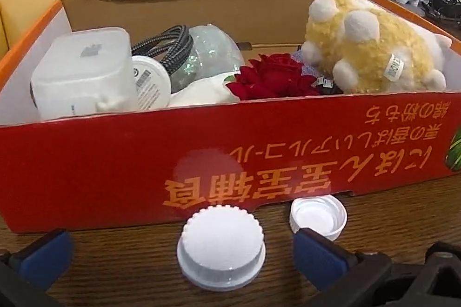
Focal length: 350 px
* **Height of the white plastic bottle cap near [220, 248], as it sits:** 1.7 cm
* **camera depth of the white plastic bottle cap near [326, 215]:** 16.5 cm
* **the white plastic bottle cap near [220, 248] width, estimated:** 3.9 cm
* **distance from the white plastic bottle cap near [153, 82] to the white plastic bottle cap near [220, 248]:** 10.8 cm
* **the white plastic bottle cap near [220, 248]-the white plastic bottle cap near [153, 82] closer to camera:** the white plastic bottle cap near [220, 248]
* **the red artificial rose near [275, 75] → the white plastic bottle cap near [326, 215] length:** 8.5 cm
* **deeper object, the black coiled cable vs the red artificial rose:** the black coiled cable
